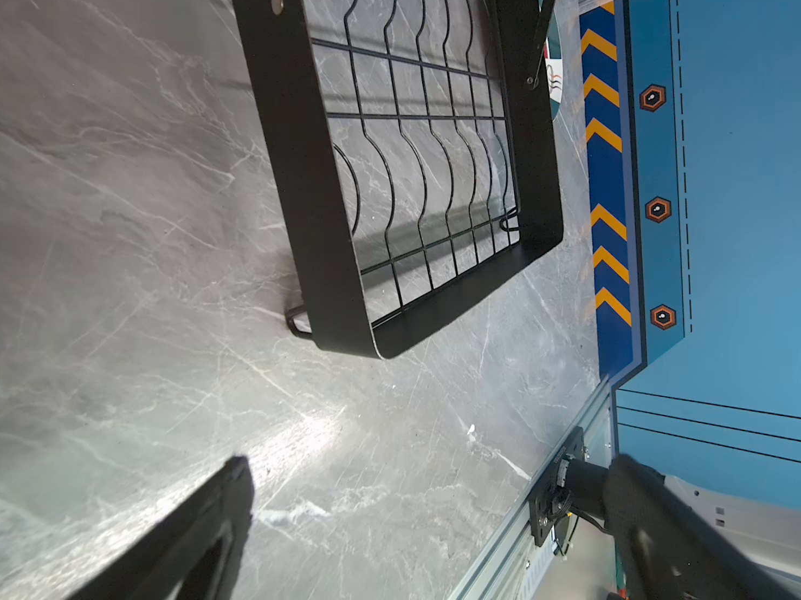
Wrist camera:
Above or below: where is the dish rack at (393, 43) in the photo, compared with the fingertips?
above

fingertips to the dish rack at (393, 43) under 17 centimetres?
no

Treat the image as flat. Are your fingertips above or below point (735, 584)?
above

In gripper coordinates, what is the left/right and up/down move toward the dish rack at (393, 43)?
2.6 centimetres left; 10.7 centimetres up

